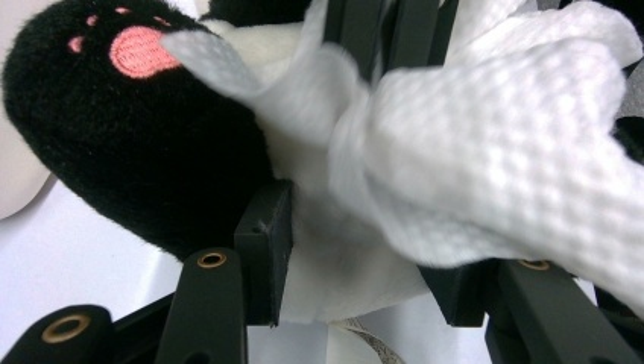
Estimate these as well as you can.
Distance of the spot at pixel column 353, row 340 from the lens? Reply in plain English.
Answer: The spot at pixel column 353, row 340 sits about 16.2 cm away.
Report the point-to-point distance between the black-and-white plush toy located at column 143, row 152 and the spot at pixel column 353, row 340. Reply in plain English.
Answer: 13.4 cm or so.
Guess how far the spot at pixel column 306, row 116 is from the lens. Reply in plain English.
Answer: I'd estimate 8.4 cm.
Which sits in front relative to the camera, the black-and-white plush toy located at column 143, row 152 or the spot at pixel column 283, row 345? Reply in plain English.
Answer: That would be the black-and-white plush toy located at column 143, row 152.
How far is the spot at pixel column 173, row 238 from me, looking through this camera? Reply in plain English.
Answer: Close to 8.3 cm.
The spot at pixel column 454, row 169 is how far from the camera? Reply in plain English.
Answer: Its depth is about 6.1 cm.
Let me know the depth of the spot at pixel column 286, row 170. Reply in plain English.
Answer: 8.9 cm or so.
